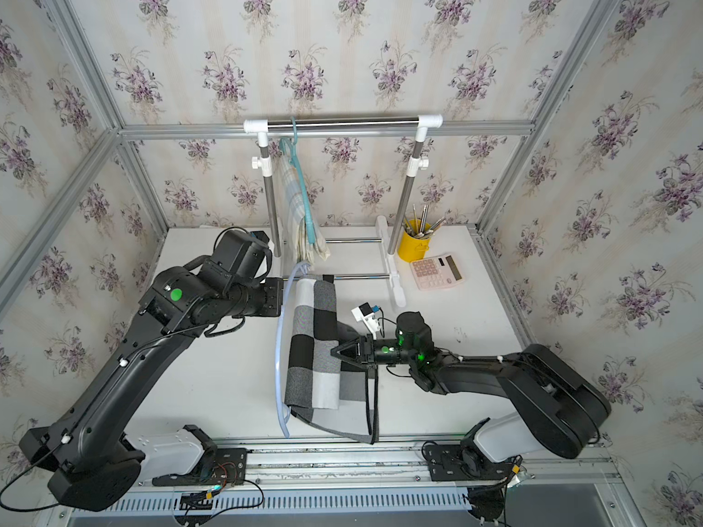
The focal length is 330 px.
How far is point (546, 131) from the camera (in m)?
0.962
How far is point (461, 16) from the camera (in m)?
0.789
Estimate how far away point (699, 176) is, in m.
0.605
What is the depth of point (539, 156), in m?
0.991
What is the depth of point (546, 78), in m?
0.889
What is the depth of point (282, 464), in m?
0.761
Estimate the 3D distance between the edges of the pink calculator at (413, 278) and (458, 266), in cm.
15.1
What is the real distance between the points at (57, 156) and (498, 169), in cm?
122.6
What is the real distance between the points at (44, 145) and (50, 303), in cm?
34.5
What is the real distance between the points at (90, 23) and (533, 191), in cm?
126.2
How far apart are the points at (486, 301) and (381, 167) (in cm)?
53.6
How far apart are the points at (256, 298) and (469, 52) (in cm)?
82.2
